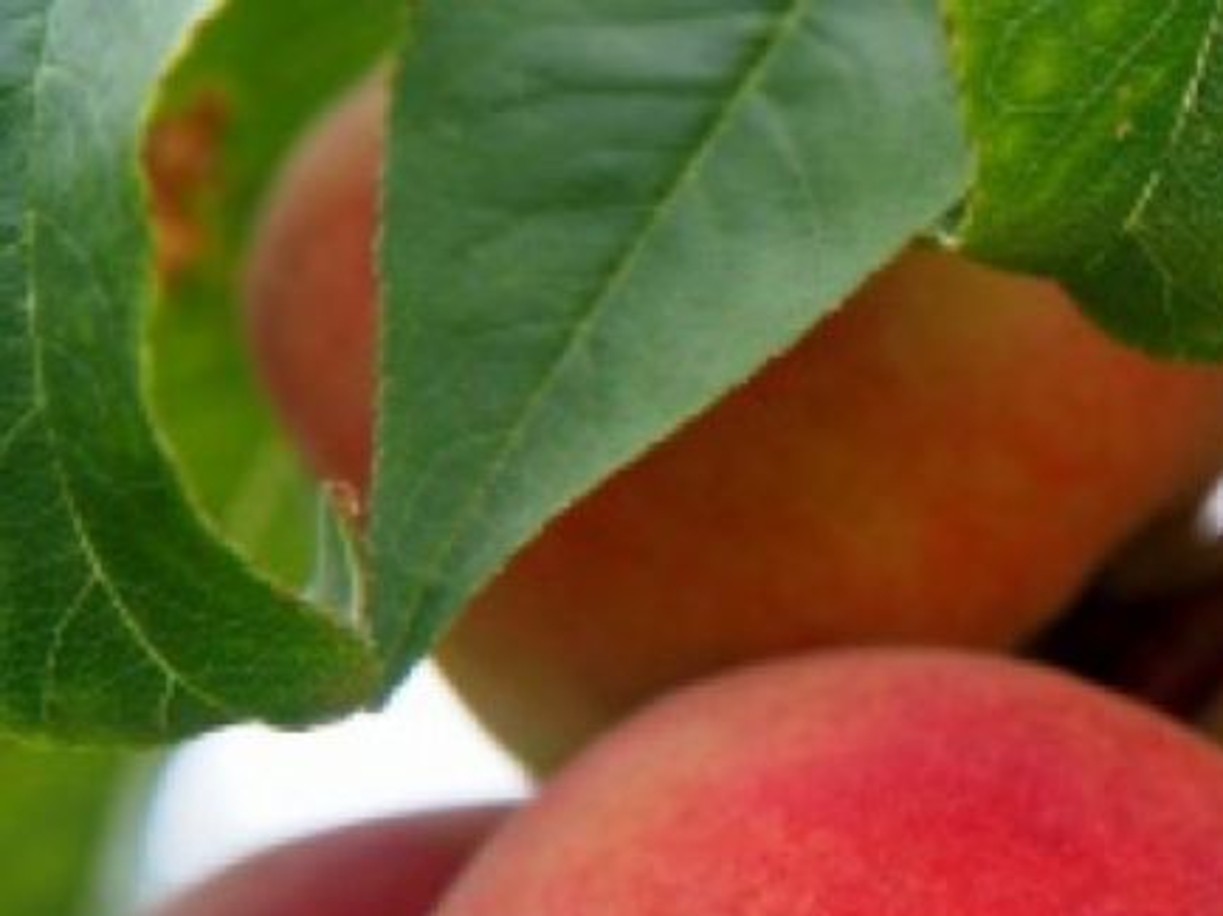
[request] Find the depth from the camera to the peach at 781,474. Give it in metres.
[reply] Approximately 0.408 metres.
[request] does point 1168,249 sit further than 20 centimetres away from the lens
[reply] yes
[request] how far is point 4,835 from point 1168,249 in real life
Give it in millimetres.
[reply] About 184 millimetres.
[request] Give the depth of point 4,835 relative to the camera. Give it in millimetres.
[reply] Point 4,835 sits about 516 millimetres away.
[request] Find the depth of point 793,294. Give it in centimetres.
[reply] About 36.4 centimetres from the camera.
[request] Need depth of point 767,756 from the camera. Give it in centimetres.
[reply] 38.4 centimetres.
